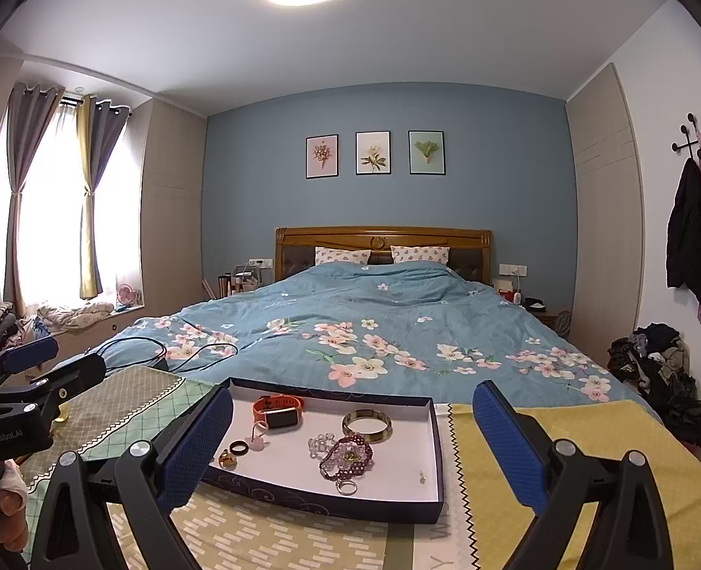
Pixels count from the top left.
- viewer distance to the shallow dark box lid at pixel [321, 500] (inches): 7.9
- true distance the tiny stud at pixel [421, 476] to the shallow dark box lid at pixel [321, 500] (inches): 4.5
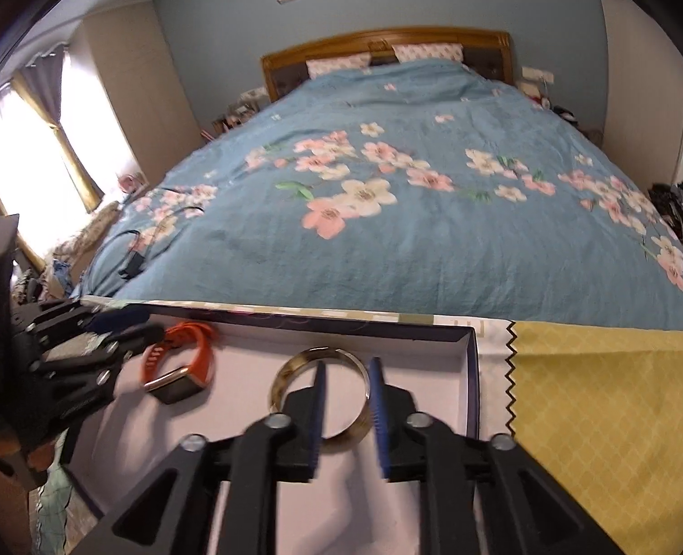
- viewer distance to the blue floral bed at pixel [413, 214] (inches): 14.8
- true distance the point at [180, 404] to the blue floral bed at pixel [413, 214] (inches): 13.9
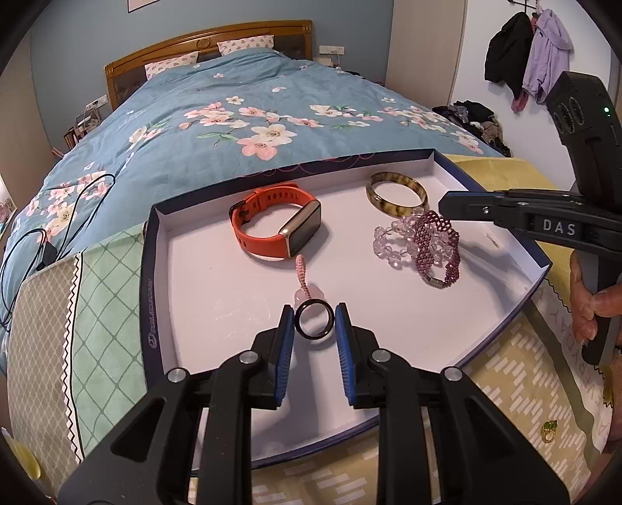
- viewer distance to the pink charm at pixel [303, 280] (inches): 5.7
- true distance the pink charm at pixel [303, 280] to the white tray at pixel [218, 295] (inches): 2.3
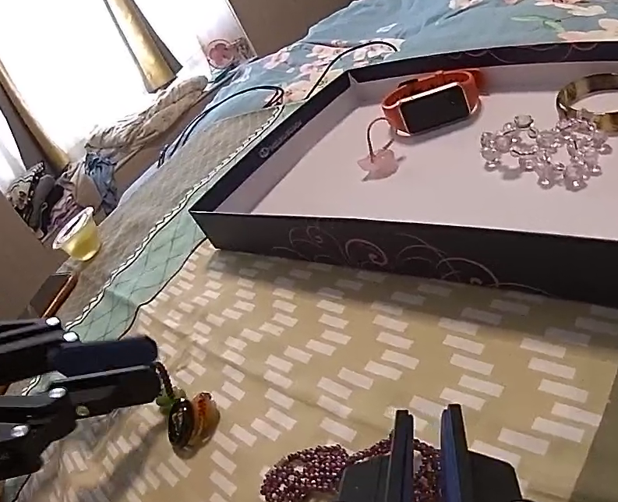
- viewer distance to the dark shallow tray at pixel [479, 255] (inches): 6.6
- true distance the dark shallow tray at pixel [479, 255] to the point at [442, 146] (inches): 5.0
